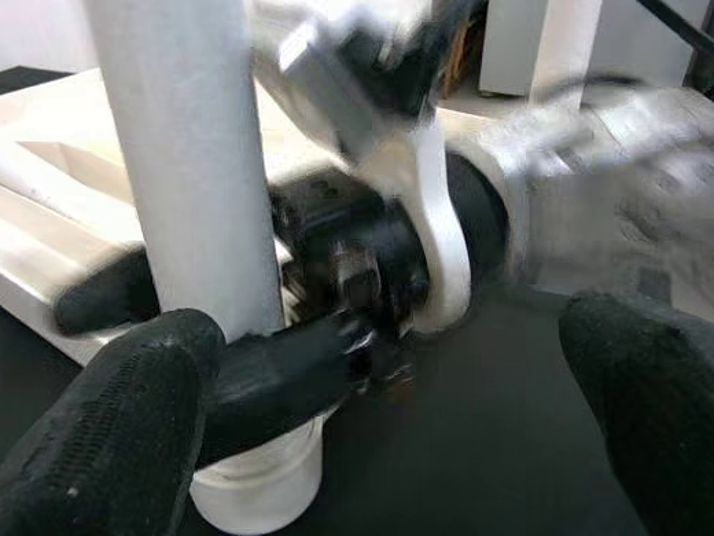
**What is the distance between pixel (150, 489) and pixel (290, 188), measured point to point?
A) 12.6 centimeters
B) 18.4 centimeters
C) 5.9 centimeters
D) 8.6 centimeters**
A

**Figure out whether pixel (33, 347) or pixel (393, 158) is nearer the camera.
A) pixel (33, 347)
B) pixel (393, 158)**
B

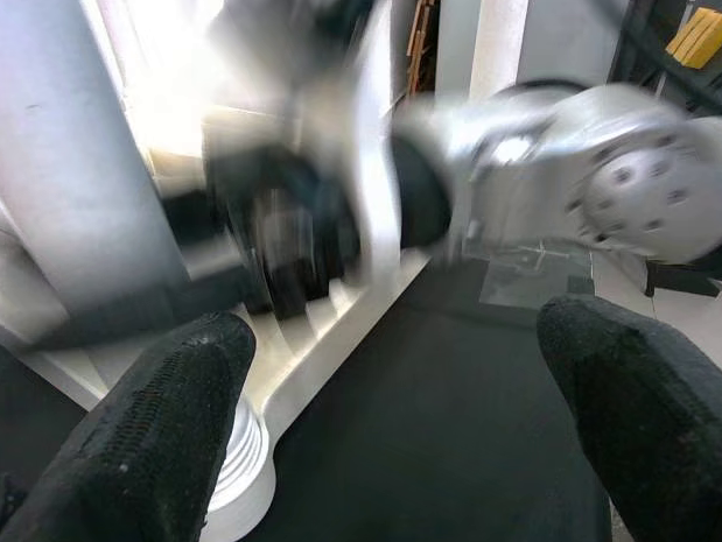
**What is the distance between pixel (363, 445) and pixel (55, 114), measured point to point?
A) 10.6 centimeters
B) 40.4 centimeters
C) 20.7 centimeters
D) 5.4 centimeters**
C

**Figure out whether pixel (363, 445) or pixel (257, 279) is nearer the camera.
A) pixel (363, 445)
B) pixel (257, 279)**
B

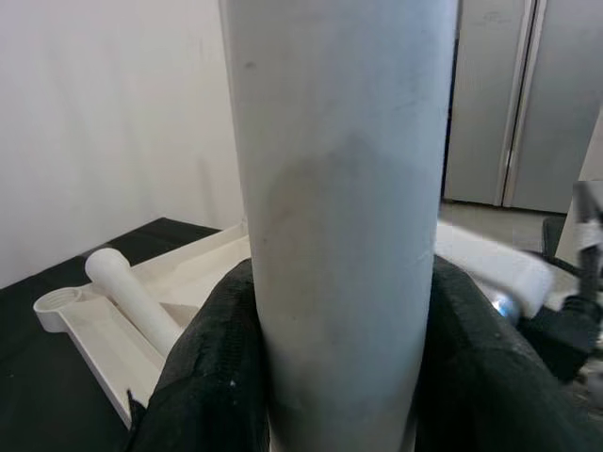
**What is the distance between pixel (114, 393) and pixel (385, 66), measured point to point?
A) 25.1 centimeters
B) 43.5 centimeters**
B

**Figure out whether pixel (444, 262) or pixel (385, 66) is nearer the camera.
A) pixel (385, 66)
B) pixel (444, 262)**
A

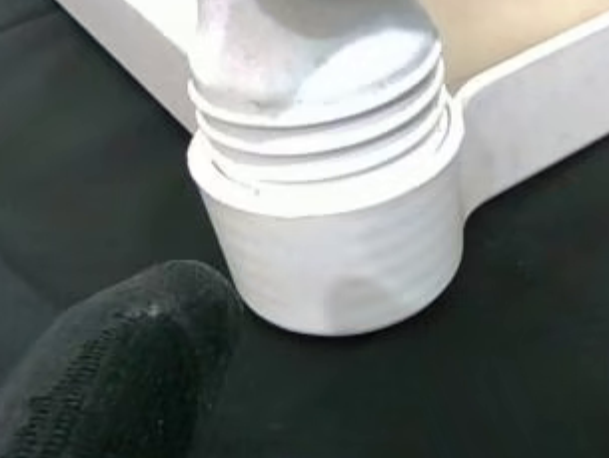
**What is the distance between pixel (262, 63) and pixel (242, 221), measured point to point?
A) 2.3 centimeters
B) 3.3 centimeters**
B

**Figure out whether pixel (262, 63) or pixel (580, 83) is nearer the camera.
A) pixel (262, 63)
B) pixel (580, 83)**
A

